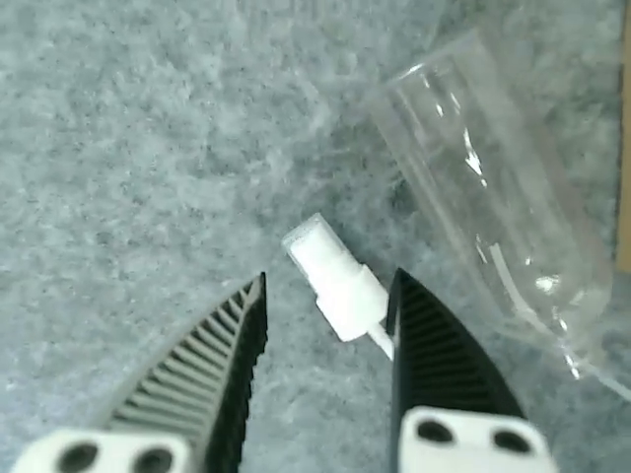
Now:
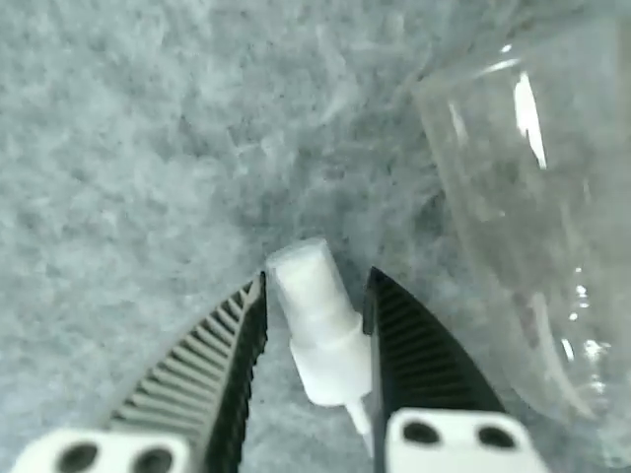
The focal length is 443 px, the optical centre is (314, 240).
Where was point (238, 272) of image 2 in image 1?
[260, 260]
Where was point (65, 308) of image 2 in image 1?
[134, 304]
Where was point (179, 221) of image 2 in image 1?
[213, 224]
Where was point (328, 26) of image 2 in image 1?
[302, 66]
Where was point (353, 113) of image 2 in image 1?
[330, 128]
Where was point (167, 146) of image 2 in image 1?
[199, 170]
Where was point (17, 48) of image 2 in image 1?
[89, 115]
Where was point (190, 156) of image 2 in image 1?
[216, 175]
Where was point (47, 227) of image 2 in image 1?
[118, 241]
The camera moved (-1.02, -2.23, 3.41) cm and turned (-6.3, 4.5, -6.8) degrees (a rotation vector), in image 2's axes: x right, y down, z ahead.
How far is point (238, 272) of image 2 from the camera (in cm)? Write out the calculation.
Same point in image 1: (260, 260)
Lens distortion: small
With the camera's turn undone = (260, 260) rotated by (6.3, -4.5, 6.8) degrees = (225, 203)
Disparity in y = 203 - 272 = -69 px
Pixels from centre = 203 - 240 = -37 px
Depth = (focal length * move down - pixels from centre * move ahead) / disparity = (443 * (-2.23) - (-37) * 3.41) / (-69) = (-987.89 - (-126.17)) / (-69) = -861.72 / (-69) = 12.5 cm
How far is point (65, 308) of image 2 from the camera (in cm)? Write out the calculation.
Same point in image 1: (134, 304)
Lens distortion: small
With the camera's turn undone = (134, 304) rotated by (6.3, -4.5, 6.8) degrees = (90, 232)
Disparity in y = 232 - 308 = -76 px
Pixels from centre = 232 - 240 = -8 px
Depth = (focal length * move down - pixels from centre * move ahead) / disparity = (443 * (-2.23) - (-8) * 3.41) / (-76) = (-987.89 - (-27.28)) / (-76) = -960.61 / (-76) = 12.6 cm
